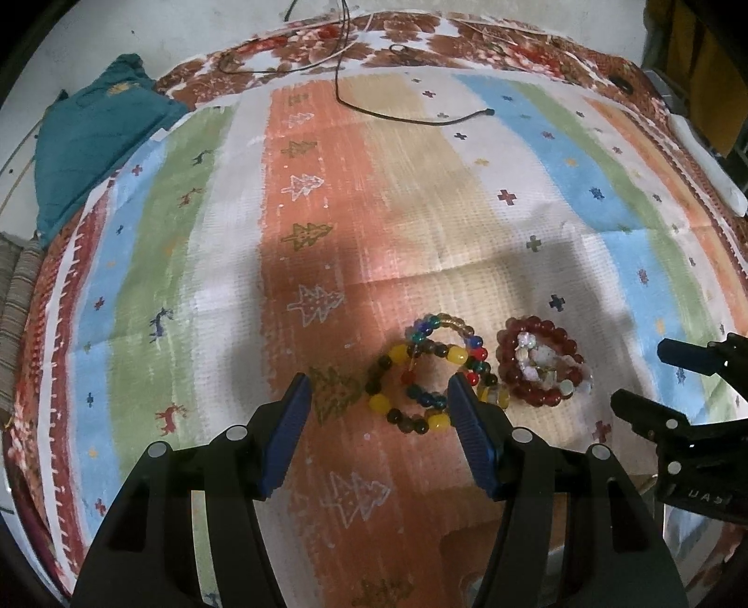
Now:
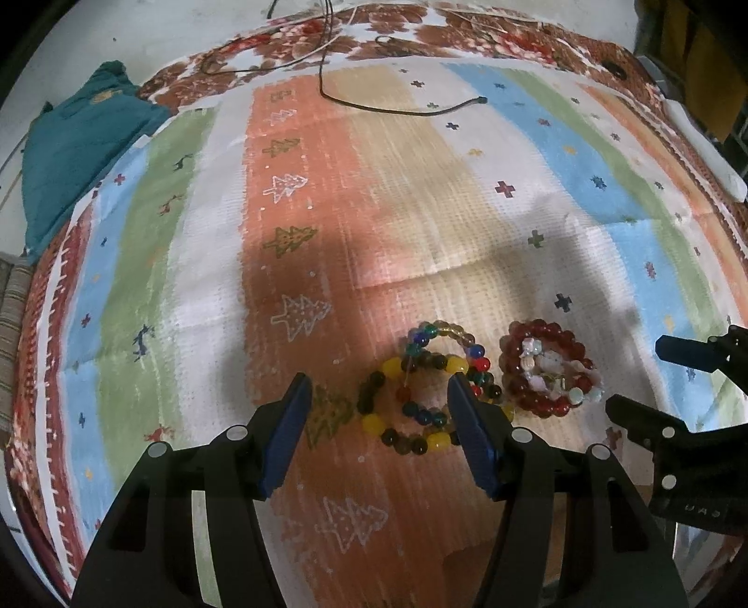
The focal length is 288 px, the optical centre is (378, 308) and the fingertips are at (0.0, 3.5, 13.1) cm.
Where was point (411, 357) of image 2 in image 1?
[416, 344]
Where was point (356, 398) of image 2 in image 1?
[365, 380]
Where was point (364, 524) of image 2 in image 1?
[368, 499]
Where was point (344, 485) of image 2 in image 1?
[350, 460]
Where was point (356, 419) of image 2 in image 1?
[364, 399]
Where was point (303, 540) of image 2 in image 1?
[308, 514]
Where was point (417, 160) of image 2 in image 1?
[427, 167]
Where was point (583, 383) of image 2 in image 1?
[574, 377]
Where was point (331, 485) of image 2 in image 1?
[338, 460]
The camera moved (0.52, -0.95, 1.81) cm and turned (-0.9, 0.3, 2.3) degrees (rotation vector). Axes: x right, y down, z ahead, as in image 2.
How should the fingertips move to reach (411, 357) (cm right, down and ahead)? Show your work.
Same point in image 1: (416, 344)
Lens distortion: small
Without the rotation = (416, 344) rotated by (0.9, -0.3, -2.3) degrees = (416, 338)
Shift in y = 338 - 357 = -19 px
Pixels from centre = 338 - 308 = 30 px
Depth = (focal length × move down - pixels from centre × move ahead) / shift = (288 × (-0.95) - 30 × 1.81) / (-19) = (-273.6 - 54.3) / (-19) = -327.9 / (-19) = 17.3 cm
Right of the camera = (x - centre x) × depth / focal length = (411 - 378) × 17.3 / 288 = 2.0 cm
Down from the camera = (y - centre y) × depth / focal length = (357 - 308) × 17.3 / 288 = 2.9 cm
From the fingertips = (right, down, depth) - fingertips = (2.0, 2.9, 17.3) - (0.0, 3.5, 13.1) = (2.0, -0.6, 4.2) cm
Would closing now pinch that exact spot? no
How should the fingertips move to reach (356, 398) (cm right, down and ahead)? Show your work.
Same point in image 1: (365, 380)
Lens distortion: too large to triangulate
Estimated depth ≈ 16.5 cm
Right of the camera = (x - centre x) × depth / focal length = (356 - 378) × 16.5 / 288 = -1.3 cm
Down from the camera = (y - centre y) × depth / focal length = (398 - 308) × 16.5 / 288 = 5.2 cm
From the fingertips = (right, down, depth) - fingertips = (-1.3, 5.2, 16.5) - (0.0, 3.5, 13.1) = (-1.3, 1.7, 3.4) cm
Would closing now pinch that exact spot? no
